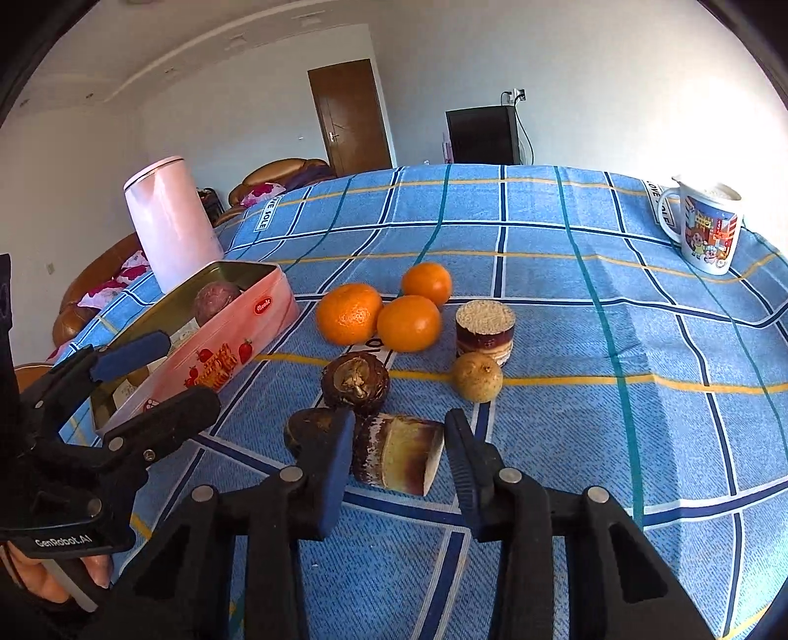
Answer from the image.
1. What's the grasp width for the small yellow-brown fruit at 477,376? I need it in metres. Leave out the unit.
0.027
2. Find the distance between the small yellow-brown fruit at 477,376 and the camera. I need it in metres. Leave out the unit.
0.141
